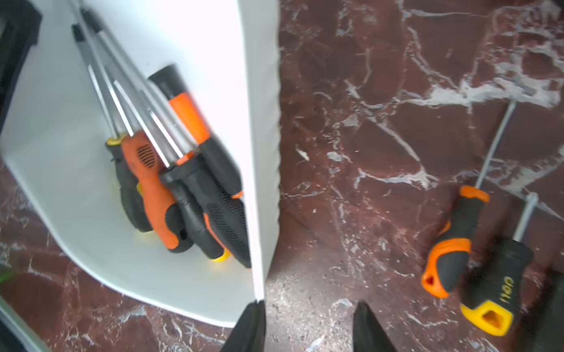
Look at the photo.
**Question:** How far away from the viewer does pixel x=154, y=191 sit?
[A] 0.103 m
[B] 0.219 m
[C] 0.048 m
**Answer:** [B] 0.219 m

**Question:** Depth-wise, how much farther is pixel x=347, y=313 than pixel x=249, y=95?
[A] 0.218 m
[B] 0.135 m
**Answer:** [B] 0.135 m

**Question:** Can you tell how far pixel x=230, y=0 is from the camera?
[A] 0.081 m
[B] 0.043 m
**Answer:** [A] 0.081 m

**Question:** Could you estimate how far pixel x=307, y=239 is from the camera?
[A] 0.451 m
[B] 0.242 m
[C] 0.130 m
[D] 0.070 m
**Answer:** [B] 0.242 m

**Question:** For this image, determine the depth of pixel x=413, y=159.
[A] 0.140 m
[B] 0.089 m
[C] 0.219 m
**Answer:** [C] 0.219 m

**Question:** If I'm looking through this camera, how far away is pixel x=480, y=225?
[A] 0.396 m
[B] 0.206 m
[C] 0.107 m
[D] 0.056 m
**Answer:** [B] 0.206 m

**Question:** Length of the straight line joining pixel x=480, y=225 and pixel x=249, y=95?
[A] 0.146 m
[B] 0.211 m
**Answer:** [B] 0.211 m

